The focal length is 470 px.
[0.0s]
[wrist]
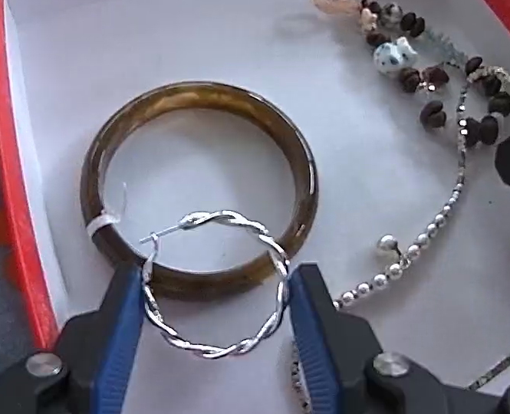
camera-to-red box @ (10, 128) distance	11.5cm
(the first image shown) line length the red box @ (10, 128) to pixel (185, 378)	8.5cm
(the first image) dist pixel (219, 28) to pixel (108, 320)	13.1cm
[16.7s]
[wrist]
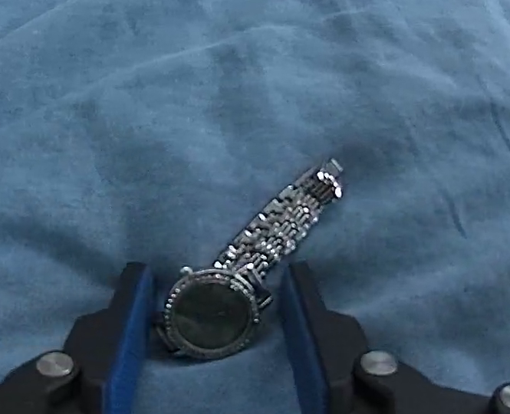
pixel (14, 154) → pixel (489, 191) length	14.5cm
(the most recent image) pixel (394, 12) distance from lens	16.9cm
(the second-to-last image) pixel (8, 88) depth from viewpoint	12.6cm
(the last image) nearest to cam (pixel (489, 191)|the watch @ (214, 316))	The watch @ (214, 316)
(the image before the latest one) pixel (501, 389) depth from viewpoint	13.2cm
